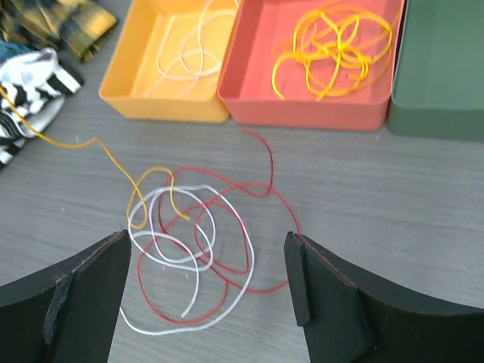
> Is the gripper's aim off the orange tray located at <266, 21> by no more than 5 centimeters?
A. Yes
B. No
B. No
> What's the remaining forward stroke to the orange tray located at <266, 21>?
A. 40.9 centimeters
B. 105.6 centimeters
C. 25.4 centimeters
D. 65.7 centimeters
A. 40.9 centimeters
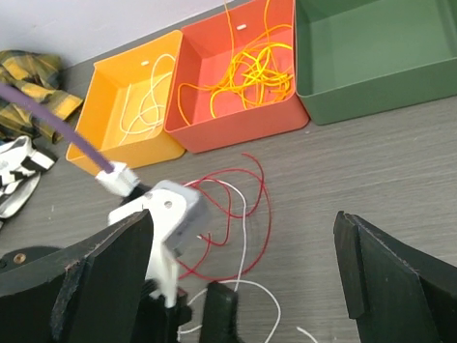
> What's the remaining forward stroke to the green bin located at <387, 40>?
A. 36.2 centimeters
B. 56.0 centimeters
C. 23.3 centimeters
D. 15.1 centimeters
A. 36.2 centimeters
